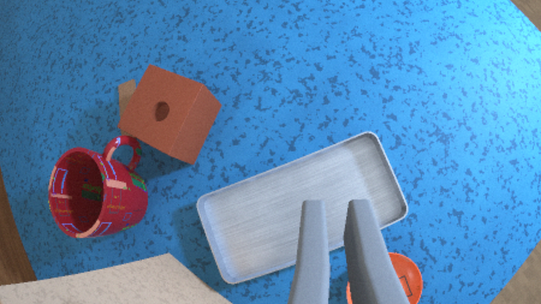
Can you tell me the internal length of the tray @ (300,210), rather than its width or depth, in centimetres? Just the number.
19.9
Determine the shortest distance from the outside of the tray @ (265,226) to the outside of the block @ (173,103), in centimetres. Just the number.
4.0
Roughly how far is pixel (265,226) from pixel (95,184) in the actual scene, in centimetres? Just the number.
22.0
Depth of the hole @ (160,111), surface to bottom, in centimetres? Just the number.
0.9
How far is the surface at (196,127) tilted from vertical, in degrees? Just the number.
0
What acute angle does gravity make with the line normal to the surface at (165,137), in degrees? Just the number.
0
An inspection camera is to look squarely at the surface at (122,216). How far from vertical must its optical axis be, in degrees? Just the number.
87
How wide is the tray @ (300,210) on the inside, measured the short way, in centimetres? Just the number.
9.5
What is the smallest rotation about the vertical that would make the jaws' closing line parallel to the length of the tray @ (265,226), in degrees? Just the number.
22
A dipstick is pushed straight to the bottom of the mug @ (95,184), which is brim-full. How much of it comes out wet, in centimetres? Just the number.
8.3
